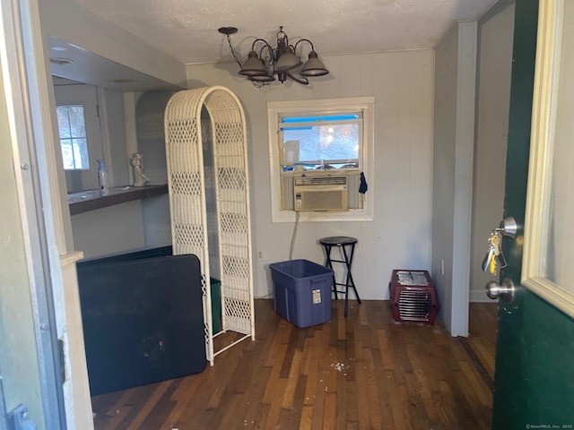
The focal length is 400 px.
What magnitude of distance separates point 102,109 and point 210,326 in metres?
2.09

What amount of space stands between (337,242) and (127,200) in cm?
172

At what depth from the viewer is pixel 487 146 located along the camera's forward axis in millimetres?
3414

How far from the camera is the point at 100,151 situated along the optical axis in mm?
3426

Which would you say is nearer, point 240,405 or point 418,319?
point 240,405

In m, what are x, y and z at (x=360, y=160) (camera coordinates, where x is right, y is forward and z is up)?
(0.67, 3.60, 0.49)

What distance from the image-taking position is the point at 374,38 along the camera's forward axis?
3.00 m

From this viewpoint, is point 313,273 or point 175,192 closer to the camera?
point 175,192

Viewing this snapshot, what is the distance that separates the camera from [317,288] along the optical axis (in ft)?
10.5

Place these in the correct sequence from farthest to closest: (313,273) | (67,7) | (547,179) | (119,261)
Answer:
(313,273) → (119,261) → (67,7) → (547,179)

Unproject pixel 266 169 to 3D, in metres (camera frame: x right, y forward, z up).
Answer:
(-0.19, 3.71, 0.42)

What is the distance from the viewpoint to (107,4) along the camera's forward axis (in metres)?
2.17

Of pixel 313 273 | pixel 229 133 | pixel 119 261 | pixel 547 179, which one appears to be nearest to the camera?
pixel 547 179

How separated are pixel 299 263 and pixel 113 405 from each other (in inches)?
73.1

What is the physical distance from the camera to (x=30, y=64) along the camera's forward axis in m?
0.55

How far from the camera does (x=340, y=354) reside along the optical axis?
9.17ft

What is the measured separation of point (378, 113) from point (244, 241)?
1643 mm

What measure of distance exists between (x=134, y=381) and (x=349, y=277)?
2.00 m

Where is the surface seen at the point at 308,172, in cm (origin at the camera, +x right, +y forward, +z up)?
(19, 366, 39)

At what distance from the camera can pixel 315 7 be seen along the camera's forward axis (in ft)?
7.61

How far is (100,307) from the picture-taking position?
231 centimetres

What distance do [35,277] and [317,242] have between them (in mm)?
3249
